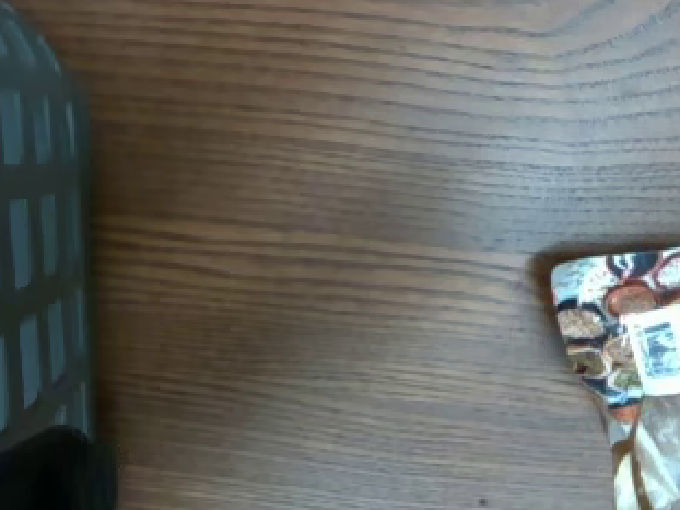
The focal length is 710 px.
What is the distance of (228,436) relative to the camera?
0.338 m

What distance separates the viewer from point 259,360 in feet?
1.087

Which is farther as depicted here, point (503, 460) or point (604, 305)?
point (503, 460)

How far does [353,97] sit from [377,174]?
0.035 metres

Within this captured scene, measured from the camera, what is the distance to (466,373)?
32.3 centimetres

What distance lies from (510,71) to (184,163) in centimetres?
14.8

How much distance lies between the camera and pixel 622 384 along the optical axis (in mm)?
286

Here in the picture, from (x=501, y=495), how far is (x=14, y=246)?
0.230m

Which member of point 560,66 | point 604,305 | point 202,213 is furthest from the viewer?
point 202,213

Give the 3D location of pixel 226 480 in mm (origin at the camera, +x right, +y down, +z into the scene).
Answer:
(-50, 102, 341)

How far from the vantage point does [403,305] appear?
0.322 m

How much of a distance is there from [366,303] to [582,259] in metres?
0.098

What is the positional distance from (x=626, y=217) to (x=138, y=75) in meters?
0.224

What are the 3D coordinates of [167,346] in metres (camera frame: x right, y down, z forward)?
(-0.075, 0.040, 0.334)

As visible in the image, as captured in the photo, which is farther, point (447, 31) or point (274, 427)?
point (274, 427)

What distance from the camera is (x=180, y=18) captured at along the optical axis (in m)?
0.312

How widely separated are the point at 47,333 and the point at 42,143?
0.217 ft

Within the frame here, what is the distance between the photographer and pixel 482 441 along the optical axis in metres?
0.328

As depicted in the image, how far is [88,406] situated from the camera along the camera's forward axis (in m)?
0.314

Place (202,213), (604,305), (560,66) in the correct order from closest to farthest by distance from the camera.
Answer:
(604,305), (560,66), (202,213)

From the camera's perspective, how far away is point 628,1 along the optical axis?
293 mm

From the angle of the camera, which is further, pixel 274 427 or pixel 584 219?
pixel 274 427

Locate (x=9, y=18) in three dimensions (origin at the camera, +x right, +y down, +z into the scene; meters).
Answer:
(-0.111, -0.081, 0.255)
